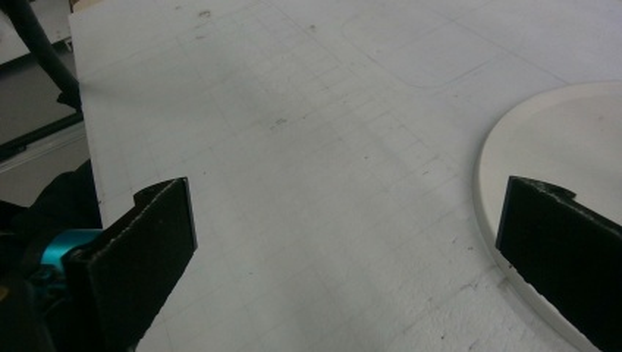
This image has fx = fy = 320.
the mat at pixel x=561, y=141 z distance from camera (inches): 8
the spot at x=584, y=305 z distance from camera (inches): 3
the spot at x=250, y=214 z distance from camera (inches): 9
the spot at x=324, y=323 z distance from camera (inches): 7
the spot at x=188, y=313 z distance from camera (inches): 8
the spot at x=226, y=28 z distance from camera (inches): 15
